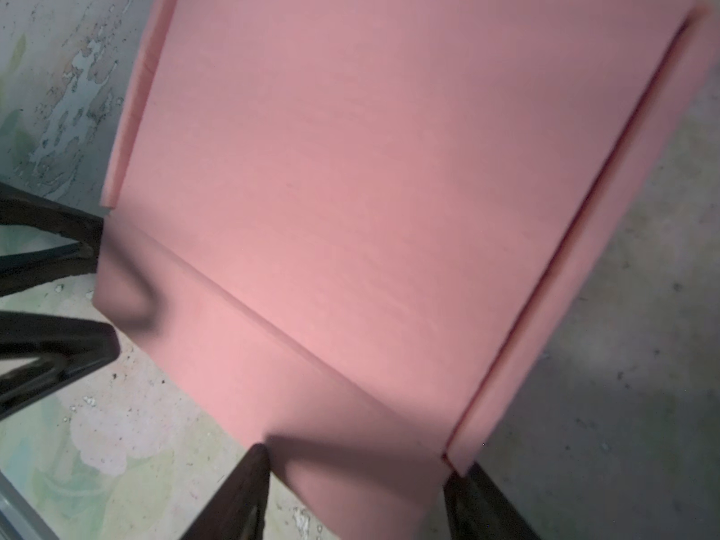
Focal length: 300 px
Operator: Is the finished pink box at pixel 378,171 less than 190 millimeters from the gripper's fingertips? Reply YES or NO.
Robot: YES
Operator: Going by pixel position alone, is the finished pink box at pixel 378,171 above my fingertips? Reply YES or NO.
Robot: YES
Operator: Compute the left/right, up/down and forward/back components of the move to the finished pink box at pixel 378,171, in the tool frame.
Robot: 8 millimeters to the right; 76 millimeters up; 17 millimeters forward
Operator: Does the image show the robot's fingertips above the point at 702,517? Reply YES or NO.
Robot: YES
